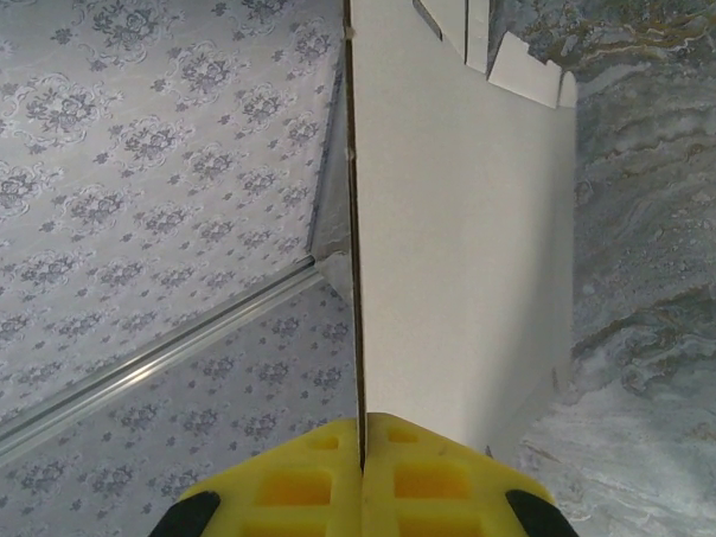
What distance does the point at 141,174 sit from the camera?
0.474m

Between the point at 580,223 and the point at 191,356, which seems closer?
the point at 580,223

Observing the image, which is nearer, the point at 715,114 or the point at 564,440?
the point at 715,114

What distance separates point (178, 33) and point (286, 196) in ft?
0.983

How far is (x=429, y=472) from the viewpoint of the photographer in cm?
7.2

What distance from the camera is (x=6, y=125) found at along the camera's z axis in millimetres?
354

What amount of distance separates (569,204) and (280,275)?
542 millimetres

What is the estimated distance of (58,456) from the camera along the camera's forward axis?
620 millimetres

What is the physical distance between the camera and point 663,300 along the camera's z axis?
0.373 metres

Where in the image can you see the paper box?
(462, 218)

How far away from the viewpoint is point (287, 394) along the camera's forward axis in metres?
0.729

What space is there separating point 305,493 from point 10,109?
1.338ft

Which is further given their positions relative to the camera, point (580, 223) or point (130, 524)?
point (130, 524)

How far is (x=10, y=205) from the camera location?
402mm

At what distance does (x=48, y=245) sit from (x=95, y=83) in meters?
0.179

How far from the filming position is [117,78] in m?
0.387

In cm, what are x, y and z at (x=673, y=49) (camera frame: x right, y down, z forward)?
(20.2, -14.0, 29.3)

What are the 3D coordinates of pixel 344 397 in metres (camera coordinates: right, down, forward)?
(-0.022, 0.207, 0.743)
